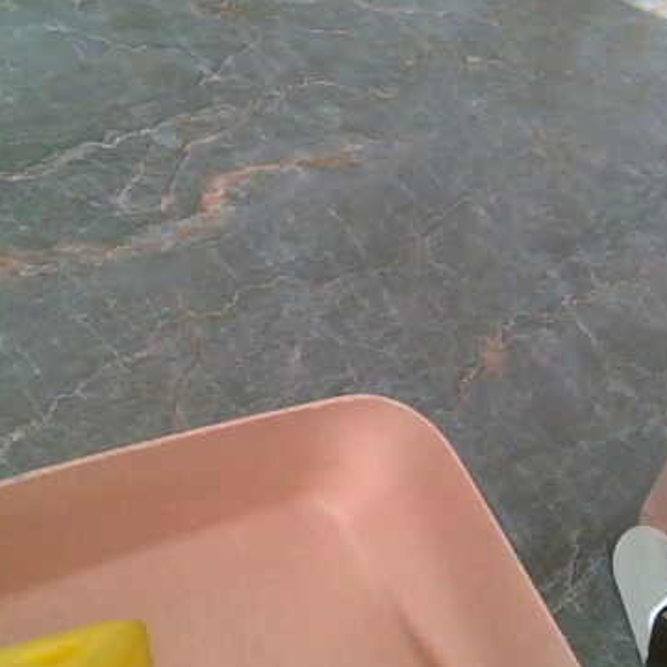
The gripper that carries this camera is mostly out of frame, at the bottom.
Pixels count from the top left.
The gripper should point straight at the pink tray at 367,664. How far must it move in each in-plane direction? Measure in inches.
left: 0.3 and down: 2.8

